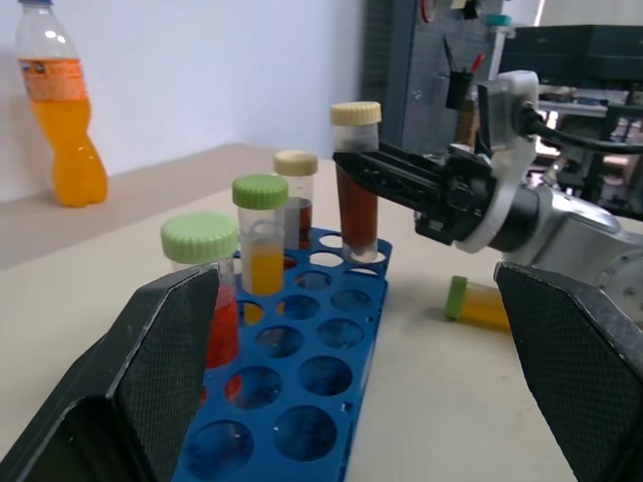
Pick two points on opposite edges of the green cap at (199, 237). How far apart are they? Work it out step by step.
Real size ≈ 3.2 cm
Endpoints: (162, 237), (237, 237)
Apparent size = 237 − 162 = 75 px
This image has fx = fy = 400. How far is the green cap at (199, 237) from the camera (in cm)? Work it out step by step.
Distance from the camera = focal length × real size / apparent size = 400 × 3.2 / 75 = 17.1 cm
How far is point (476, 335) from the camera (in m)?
0.299
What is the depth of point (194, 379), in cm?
8.2
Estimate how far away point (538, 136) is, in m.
0.232
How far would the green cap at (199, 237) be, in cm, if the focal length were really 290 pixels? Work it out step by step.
Distance from the camera = focal length × real size / apparent size = 290 × 3.2 / 75 = 12.4 cm
